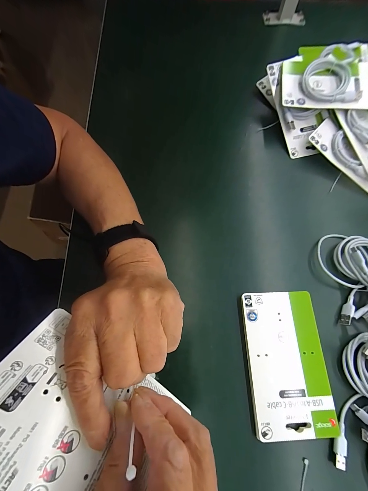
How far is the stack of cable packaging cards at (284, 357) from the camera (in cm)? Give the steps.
Edges: (281, 291), (298, 440)
True size: about 20.1 cm
Size in pixels = sqrt((298 - 281)^2 + (440 - 291)^2) = 150 px
Focal length: about 210 px
Distance from the camera = focal length * true size / size in pixels = 210 * 20.1 / 150 = 28.1 cm
